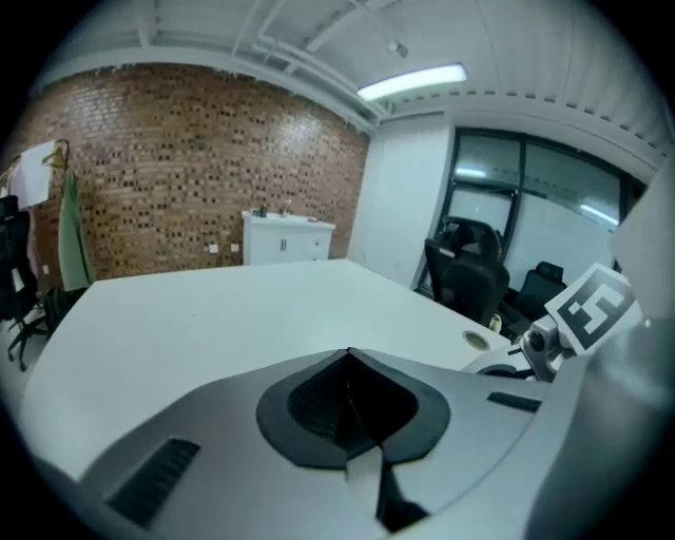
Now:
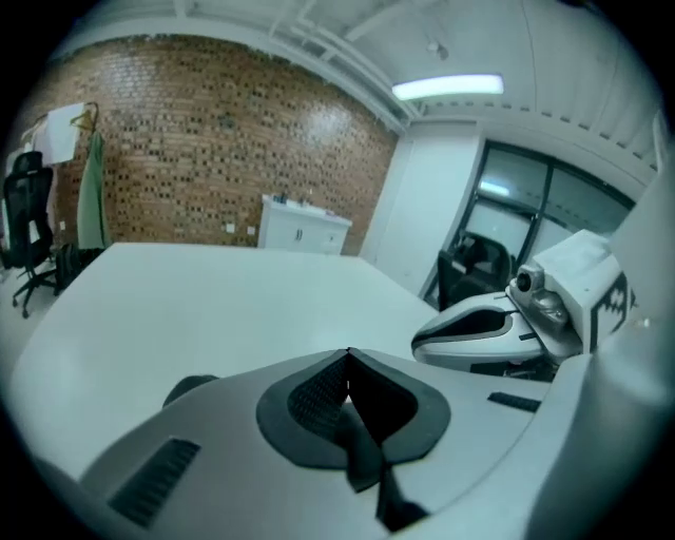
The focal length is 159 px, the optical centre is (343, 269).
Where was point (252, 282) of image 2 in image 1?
[236, 300]
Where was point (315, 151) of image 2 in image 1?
[289, 161]
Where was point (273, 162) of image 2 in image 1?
[248, 178]
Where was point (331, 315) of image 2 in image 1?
[323, 323]
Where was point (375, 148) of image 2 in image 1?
[349, 150]
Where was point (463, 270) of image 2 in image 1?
[452, 255]
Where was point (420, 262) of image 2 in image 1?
[408, 254]
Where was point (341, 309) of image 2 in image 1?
[332, 315]
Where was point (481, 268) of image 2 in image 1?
[469, 250]
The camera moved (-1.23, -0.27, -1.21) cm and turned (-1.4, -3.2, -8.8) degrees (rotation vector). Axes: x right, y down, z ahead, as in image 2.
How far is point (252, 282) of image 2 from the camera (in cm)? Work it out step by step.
Same point in image 1: (236, 300)
Lens distortion: too large to triangulate
Depth: about 28.8 cm
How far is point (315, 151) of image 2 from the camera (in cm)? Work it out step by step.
Same point in image 1: (289, 161)
Lens distortion: too large to triangulate
Depth: about 170.1 cm
